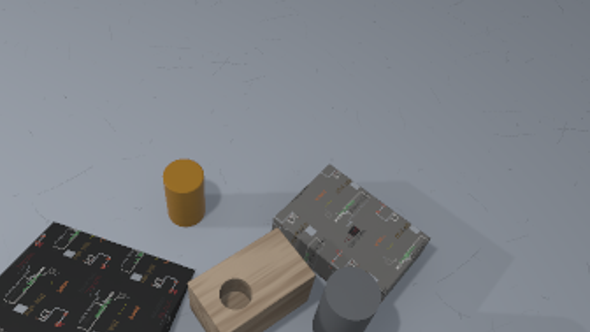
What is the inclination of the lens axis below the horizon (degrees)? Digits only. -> 55
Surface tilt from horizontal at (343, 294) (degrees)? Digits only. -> 0
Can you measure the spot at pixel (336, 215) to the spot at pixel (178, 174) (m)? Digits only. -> 0.13
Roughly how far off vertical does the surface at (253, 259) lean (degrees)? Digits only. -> 90
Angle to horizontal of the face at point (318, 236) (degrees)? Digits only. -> 0
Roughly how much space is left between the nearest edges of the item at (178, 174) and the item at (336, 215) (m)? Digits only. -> 0.06
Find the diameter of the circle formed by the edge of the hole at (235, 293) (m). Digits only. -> 0.02
